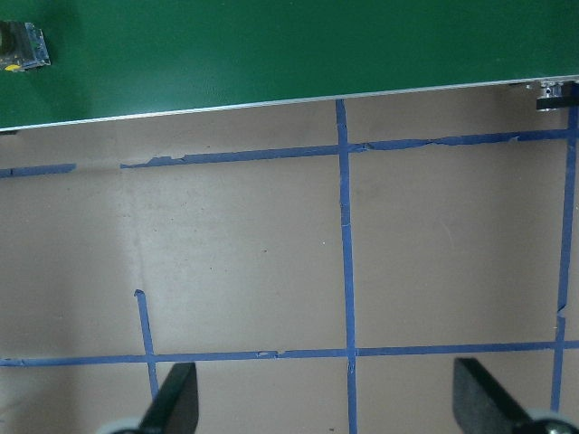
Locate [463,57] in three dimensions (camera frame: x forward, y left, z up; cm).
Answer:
(36.0, -14.7, 13.7)

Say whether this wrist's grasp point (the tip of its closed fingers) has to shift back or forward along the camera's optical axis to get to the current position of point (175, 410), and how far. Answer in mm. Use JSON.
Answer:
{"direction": "back", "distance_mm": 42}

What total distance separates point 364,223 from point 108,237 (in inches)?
11.63

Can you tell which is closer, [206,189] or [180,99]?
[180,99]

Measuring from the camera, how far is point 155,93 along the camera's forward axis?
38.3 centimetres

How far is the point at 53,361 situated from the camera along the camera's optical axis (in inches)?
20.72

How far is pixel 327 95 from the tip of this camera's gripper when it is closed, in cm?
26.9

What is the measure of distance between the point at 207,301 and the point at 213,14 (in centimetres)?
30.8

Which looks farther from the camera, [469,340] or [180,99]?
[469,340]

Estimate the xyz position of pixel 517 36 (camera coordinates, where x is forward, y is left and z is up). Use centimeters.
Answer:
(35.5, -19.2, 15.3)

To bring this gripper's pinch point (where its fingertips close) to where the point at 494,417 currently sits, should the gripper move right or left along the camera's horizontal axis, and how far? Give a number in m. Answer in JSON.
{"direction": "right", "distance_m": 0.044}

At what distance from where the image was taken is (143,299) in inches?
19.77

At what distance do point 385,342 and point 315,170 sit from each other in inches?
8.60

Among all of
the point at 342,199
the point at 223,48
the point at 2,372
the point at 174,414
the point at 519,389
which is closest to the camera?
the point at 174,414

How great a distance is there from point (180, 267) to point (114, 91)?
206 mm

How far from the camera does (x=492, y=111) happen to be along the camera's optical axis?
0.44 metres

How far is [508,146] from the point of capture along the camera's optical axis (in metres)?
0.44

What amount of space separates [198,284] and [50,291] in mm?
184

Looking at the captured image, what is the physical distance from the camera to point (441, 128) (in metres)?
0.44

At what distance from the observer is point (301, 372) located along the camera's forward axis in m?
0.51

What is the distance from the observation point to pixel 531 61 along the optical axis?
35.7cm

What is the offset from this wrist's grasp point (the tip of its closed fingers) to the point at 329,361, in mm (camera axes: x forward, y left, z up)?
(344, -34, -115)

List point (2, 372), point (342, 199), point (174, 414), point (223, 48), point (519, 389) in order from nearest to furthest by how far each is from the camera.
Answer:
point (174, 414) < point (223, 48) < point (342, 199) < point (519, 389) < point (2, 372)

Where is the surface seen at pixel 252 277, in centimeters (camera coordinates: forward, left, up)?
(48.9, 4.5, -7.0)

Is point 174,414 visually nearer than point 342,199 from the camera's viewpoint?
Yes

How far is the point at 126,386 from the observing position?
52.7cm

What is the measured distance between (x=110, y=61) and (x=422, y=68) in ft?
0.91
